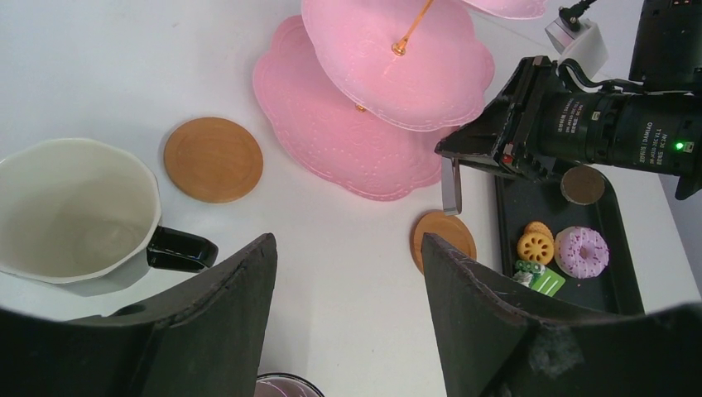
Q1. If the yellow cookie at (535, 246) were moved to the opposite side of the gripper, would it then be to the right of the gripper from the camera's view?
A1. No

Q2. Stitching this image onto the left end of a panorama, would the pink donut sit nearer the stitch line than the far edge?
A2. Yes

